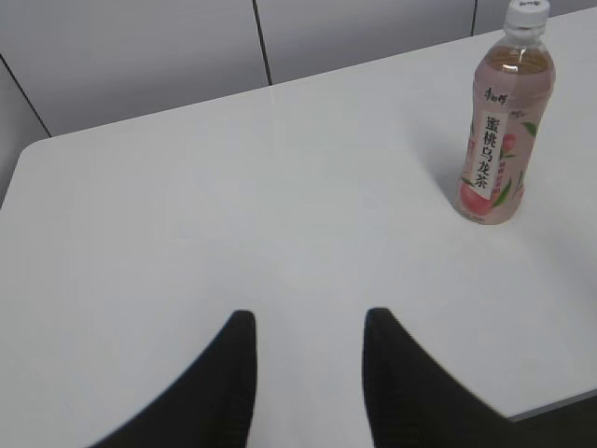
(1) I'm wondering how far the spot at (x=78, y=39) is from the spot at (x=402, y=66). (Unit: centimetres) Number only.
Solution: 52.2
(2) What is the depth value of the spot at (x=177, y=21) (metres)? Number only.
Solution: 0.759
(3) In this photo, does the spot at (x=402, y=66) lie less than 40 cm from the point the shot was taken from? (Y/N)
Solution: N
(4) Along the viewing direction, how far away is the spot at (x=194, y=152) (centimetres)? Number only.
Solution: 65.3
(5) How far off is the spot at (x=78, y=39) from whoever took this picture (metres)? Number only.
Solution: 0.740
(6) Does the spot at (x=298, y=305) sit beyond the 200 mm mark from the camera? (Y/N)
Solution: Y
